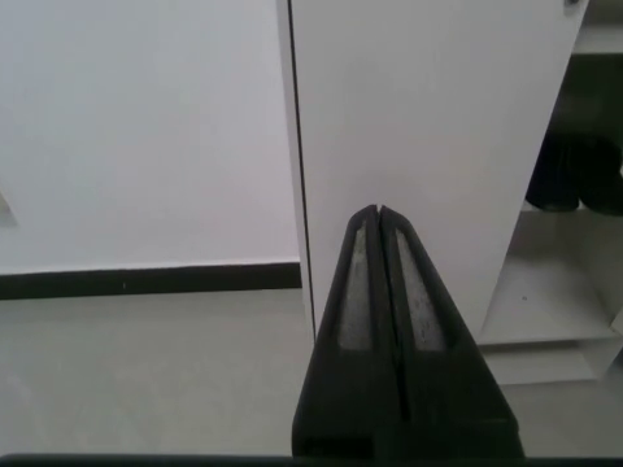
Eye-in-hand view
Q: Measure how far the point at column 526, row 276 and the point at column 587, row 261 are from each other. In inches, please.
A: 4.5 inches.
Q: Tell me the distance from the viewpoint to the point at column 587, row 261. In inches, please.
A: 28.6 inches.
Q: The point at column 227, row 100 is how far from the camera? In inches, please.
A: 26.4 inches.
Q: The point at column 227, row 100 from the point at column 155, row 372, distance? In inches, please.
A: 19.7 inches.
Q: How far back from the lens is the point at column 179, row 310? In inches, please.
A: 35.0 inches.
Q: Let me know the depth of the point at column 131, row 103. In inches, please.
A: 26.7 inches.
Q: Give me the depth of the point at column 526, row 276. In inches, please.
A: 28.9 inches.
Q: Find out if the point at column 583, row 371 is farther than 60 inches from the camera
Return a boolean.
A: False
